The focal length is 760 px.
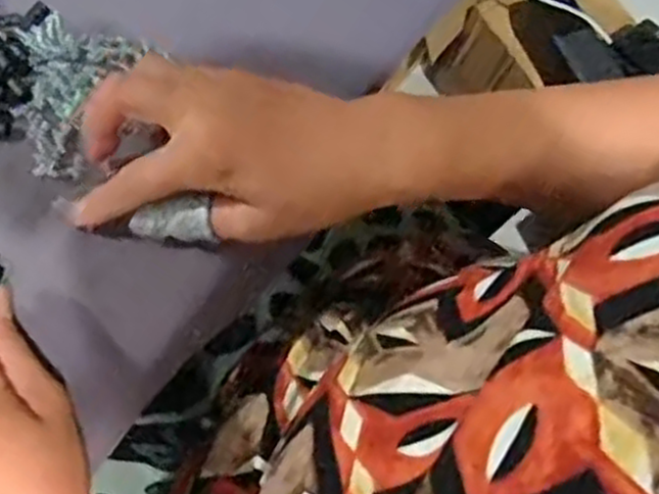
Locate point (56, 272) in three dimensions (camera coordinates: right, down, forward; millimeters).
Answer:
(-134, 11, 371)

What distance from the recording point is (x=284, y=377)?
1.323ft

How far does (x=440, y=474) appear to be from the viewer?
0.835 feet

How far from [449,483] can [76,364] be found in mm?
193

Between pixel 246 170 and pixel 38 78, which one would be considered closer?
pixel 246 170

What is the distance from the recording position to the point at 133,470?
0.44 metres

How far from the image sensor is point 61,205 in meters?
0.38

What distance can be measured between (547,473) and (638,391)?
0.116ft

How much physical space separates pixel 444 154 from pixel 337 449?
0.14 metres

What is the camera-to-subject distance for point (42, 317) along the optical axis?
1.202 ft

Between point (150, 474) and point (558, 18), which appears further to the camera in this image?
point (558, 18)

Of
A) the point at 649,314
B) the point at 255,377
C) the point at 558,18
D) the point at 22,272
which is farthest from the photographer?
the point at 558,18

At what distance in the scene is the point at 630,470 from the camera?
0.23 metres

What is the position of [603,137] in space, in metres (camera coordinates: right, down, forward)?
(0.126, -0.052, 0.358)

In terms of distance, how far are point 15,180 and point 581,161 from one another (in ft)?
0.91

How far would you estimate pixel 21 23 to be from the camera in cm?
40.6

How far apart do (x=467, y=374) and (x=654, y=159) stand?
138 mm

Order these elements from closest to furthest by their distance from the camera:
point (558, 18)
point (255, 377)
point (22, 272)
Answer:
point (22, 272) → point (255, 377) → point (558, 18)

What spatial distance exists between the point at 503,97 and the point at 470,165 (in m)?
0.04

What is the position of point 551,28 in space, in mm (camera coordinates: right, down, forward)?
(243, -242, 829)

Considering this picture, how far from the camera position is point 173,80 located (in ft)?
1.14

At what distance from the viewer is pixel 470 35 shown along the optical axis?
903 mm
